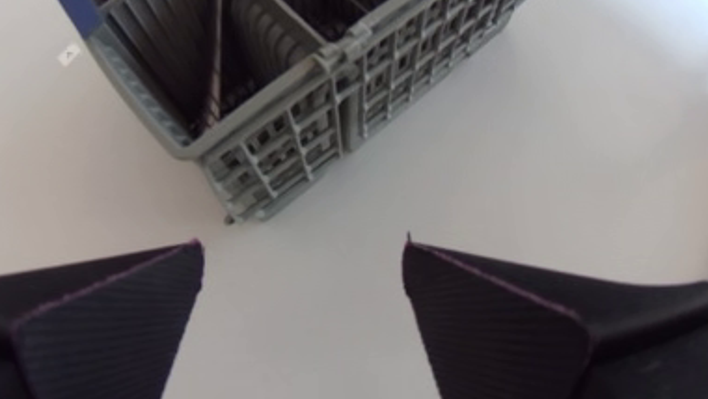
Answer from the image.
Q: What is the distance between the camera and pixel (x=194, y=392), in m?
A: 0.202 m
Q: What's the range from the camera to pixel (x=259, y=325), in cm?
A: 21.2 cm
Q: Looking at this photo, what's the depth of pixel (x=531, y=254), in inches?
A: 8.8 in
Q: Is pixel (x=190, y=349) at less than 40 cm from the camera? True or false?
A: True
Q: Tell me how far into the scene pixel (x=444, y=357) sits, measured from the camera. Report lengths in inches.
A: 3.6 in
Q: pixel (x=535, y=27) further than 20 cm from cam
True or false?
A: True
